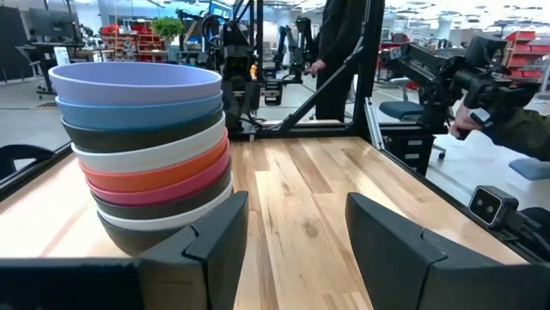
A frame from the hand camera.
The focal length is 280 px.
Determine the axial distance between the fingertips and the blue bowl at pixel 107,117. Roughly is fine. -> 11 cm.
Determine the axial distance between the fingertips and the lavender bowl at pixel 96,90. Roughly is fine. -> 11 cm.
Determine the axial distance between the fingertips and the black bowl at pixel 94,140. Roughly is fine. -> 11 cm.
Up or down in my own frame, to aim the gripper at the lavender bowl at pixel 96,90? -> Up.
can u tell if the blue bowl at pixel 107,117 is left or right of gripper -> Left.
